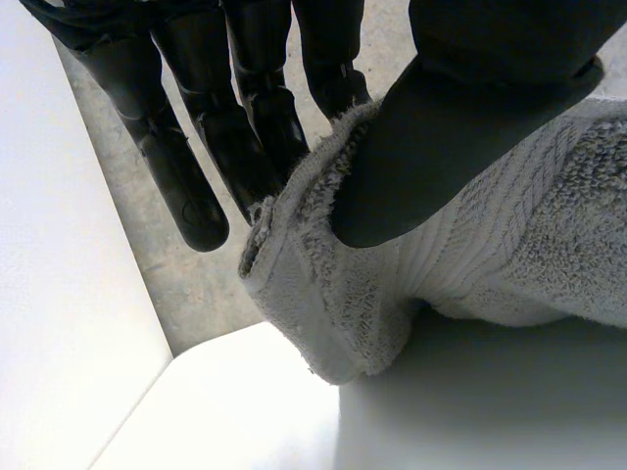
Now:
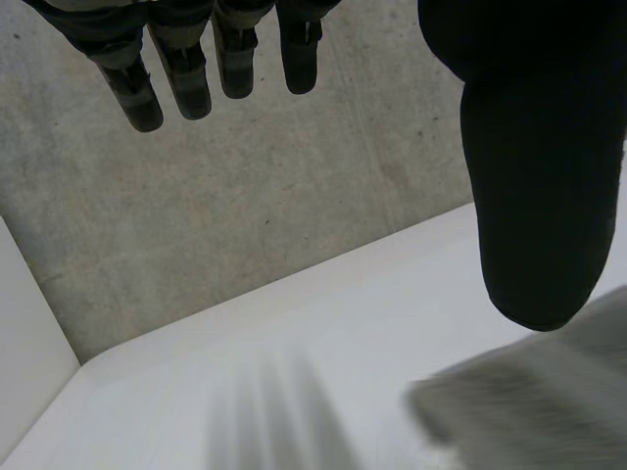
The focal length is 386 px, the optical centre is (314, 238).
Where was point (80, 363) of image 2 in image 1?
[173, 355]
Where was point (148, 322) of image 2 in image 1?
[240, 319]
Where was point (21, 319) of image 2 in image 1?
[126, 303]
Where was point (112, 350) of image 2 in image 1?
[204, 344]
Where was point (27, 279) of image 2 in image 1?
[132, 266]
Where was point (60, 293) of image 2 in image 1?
[159, 282]
